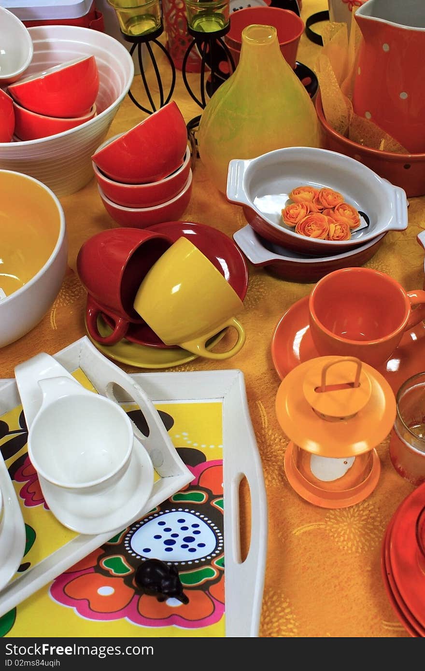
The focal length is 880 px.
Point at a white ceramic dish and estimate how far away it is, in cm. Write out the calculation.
Position in the image: (318, 174)
Edges: (228, 182), (407, 208)
Apparent span = sqrt((407 - 228)^2 + (208 - 182)^2) = 181 px
True span: about 21.5 cm
Depth = focal length * true span / apparent span = 880 * 21.5 / 181 = 104.5 cm
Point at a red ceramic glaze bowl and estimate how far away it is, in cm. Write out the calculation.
Position in the image: (297, 261)
Edges: (239, 247), (366, 261)
Apparent span = sqrt((366 - 239)^2 + (261 - 247)^2) = 128 px
True span: about 14.4 cm
Depth = focal length * true span / apparent span = 880 * 14.4 / 128 = 99.0 cm
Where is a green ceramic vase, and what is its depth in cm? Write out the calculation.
Position in the image: (255, 108)
Edges: (218, 187), (275, 29)
Apparent span = sqrt((275 - 218)^2 + (187 - 29)^2) = 168 px
True span: about 20.4 cm
Depth = focal length * true span / apparent span = 880 * 20.4 / 168 = 106.9 cm
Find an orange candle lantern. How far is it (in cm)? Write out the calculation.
Position in the image: (333, 428)
Edges: (331, 507), (336, 356)
Apparent span = sqrt((336 - 331)^2 + (507 - 356)^2) = 151 px
True span: about 13.3 cm
Depth = focal length * true span / apparent span = 880 * 13.3 / 151 = 77.5 cm
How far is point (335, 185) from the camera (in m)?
1.077
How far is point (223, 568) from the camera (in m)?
0.794
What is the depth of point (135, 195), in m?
1.015
